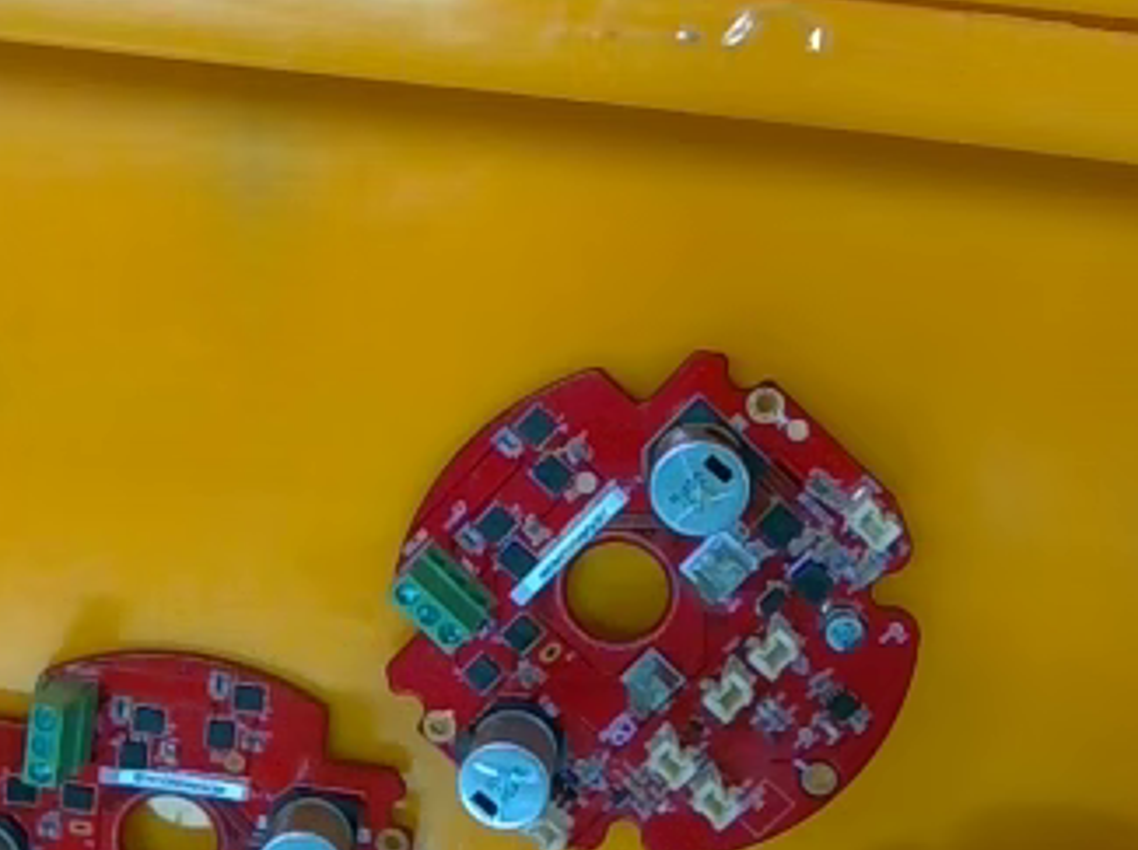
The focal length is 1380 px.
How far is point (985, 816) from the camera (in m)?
0.266
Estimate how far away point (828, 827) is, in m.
0.267
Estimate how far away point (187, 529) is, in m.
0.250
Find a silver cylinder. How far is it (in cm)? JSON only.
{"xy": [512, 767], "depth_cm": 23.7}
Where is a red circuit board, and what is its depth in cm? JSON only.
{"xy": [814, 529], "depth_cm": 23.7}
